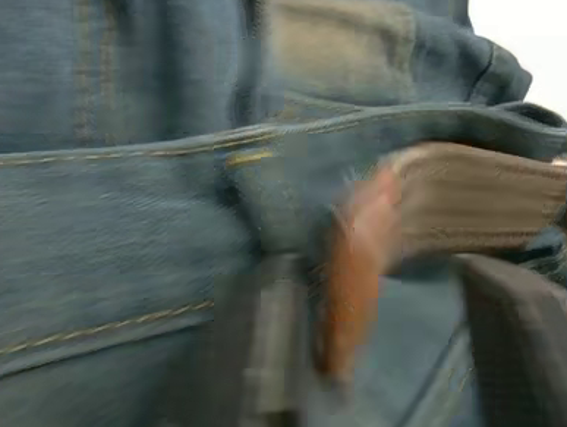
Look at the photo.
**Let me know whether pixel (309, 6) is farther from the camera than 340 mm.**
No

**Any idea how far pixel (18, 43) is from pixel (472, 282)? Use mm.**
A straight line from pixel (18, 43) to pixel (472, 282) would be 85 mm long.

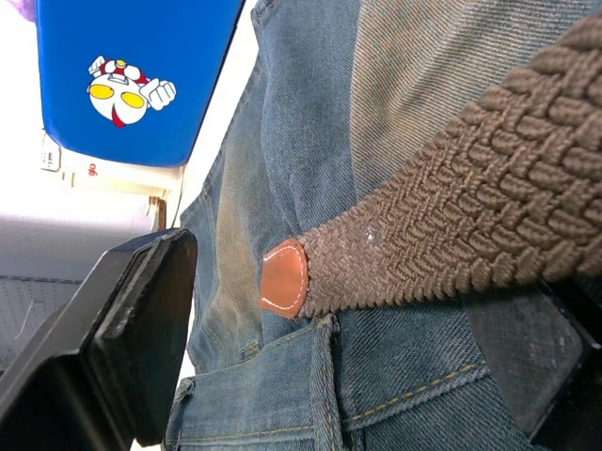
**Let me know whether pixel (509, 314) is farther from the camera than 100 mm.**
No

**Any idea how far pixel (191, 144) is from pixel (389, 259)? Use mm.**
A straight line from pixel (191, 144) to pixel (389, 259) would be 441 mm long.

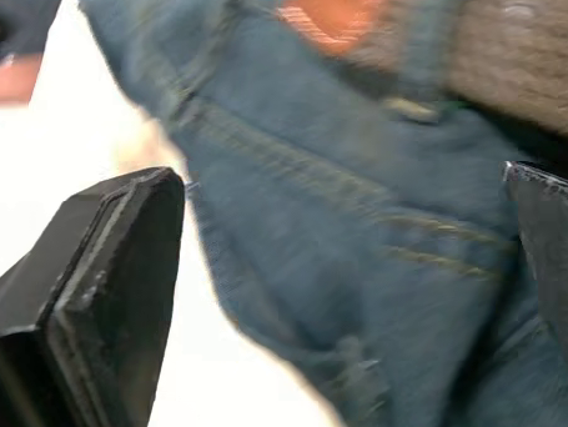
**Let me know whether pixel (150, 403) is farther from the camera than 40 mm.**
Yes

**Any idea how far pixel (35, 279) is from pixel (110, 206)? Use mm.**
A straight line from pixel (35, 279) to pixel (110, 206) would be 15 mm long.

